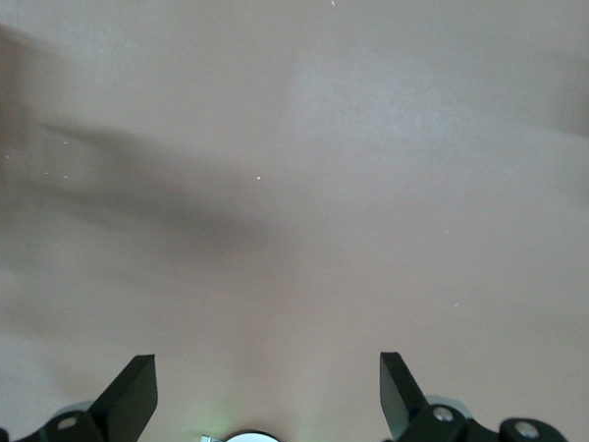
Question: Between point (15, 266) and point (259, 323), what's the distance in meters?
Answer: 0.440

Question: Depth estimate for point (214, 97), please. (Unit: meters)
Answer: 0.578

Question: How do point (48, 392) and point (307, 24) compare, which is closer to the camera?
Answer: point (307, 24)

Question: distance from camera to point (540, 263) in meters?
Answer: 0.614

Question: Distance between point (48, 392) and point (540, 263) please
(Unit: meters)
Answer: 0.913

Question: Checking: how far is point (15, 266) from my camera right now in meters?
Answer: 0.658

